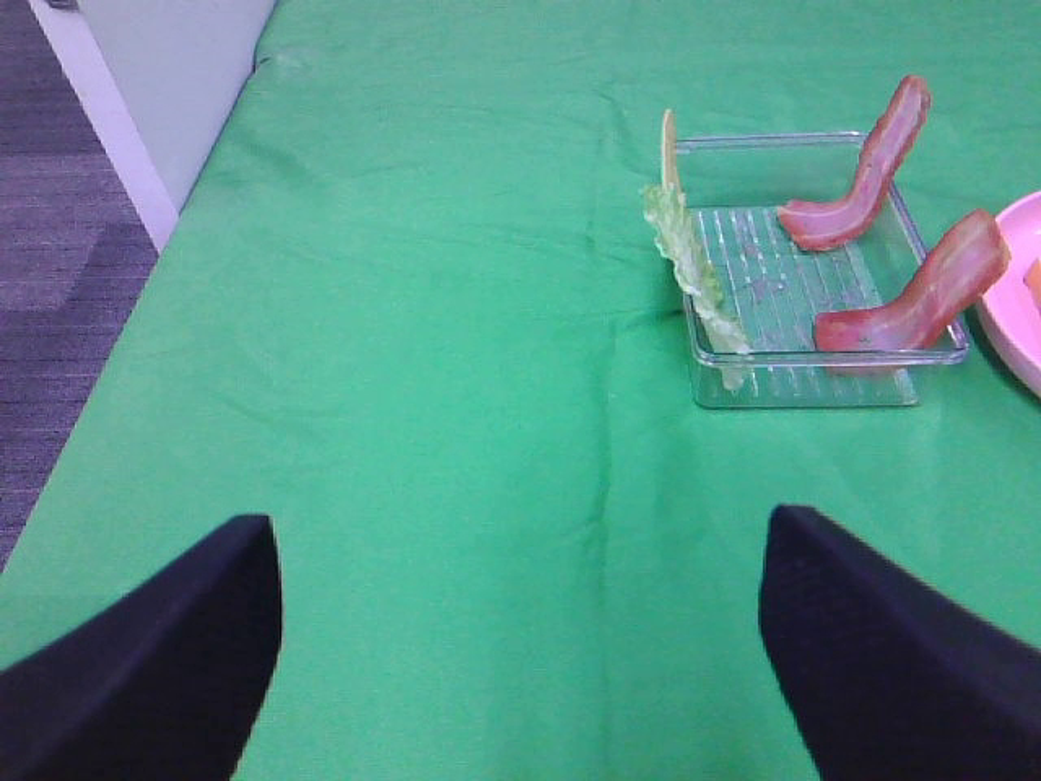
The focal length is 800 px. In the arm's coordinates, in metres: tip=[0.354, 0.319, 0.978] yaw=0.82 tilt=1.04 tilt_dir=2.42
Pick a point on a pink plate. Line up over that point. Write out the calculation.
Pink plate: at (1010, 318)
Where the gripper would land: below the picture
Gap right in the picture ~ 0.271 m
Gap up in the picture ~ 0.252 m
Picture right, in the arm's axes = (cos(yaw), sin(yaw)) = (cos(0.82), sin(0.82)) = (0.682, 0.731)
Picture up, in the arm's axes = (-sin(yaw), cos(yaw)) = (-0.731, 0.682)
Move = gap right * picture right + gap up * picture up = 0.271 * (0.682, 0.731) + 0.252 * (-0.731, 0.682) = (0.001, 0.370) m
New position = tip + move = (0.354, 0.319) + (0.001, 0.370) = (0.355, 0.689) m
Distance to move = sqrt(0.001**2 + 0.370**2) = 0.370 m
Lined up before moving (within 0.02 m)? 0.370 >= 0.02, so no
